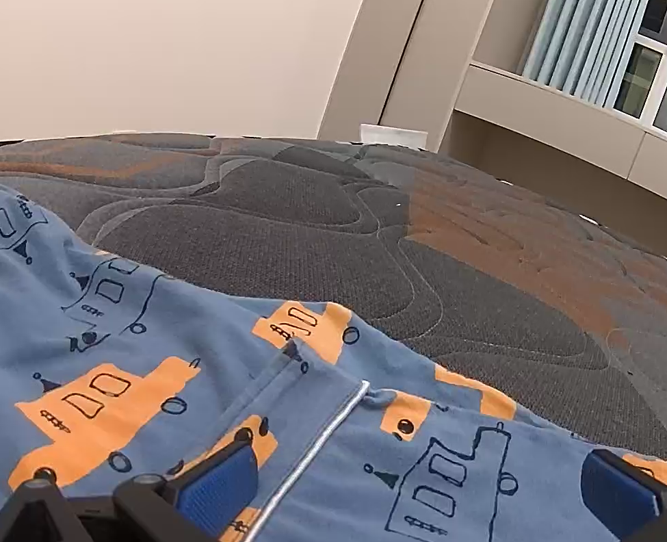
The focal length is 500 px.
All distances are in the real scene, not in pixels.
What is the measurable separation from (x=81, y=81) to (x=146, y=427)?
145.0 cm

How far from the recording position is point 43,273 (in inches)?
9.36

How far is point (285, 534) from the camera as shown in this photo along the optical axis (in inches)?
5.38

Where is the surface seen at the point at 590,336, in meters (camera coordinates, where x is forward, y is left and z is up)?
(0.408, -0.227, -0.055)

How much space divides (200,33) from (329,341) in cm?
157.2

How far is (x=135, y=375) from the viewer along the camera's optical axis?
188mm

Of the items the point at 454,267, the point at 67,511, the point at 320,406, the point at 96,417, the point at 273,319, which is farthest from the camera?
the point at 454,267

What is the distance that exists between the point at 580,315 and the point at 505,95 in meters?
1.51

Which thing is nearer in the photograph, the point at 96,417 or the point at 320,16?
the point at 96,417

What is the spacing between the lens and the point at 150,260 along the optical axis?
31.8 cm

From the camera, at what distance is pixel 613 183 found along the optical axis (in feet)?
6.06

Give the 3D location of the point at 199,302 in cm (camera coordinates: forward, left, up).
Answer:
(23.7, 6.4, -1.4)

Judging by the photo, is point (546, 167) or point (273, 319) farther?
point (546, 167)

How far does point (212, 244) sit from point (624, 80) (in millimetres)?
2378

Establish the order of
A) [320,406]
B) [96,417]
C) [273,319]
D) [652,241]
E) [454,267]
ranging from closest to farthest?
[96,417]
[320,406]
[273,319]
[454,267]
[652,241]

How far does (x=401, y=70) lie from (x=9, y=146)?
1715 millimetres

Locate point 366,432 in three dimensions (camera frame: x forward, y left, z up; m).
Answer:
(0.193, -0.012, -0.063)

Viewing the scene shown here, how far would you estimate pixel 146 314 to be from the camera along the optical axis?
230mm

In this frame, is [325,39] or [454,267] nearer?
[454,267]

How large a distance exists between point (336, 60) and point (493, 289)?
1.86 meters

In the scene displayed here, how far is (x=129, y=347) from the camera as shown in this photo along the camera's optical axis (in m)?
0.20

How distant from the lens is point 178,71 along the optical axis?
152.8 centimetres

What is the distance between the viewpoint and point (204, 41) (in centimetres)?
154.6
